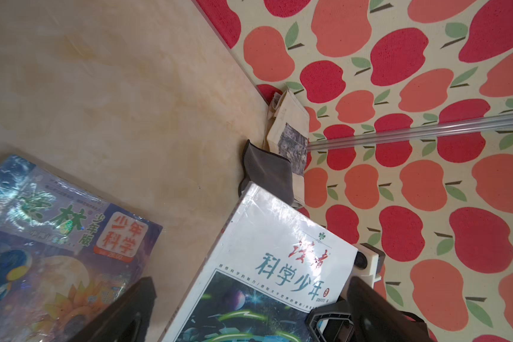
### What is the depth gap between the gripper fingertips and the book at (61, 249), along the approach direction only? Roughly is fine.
approximately 4 inches

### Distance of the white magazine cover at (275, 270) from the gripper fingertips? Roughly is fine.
approximately 4 inches

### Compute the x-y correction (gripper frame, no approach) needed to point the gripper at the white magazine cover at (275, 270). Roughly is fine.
right 1 inch, down 3 inches

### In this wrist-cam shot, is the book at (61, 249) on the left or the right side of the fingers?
left

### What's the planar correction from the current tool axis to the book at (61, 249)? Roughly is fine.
left 8 inches, down 3 inches

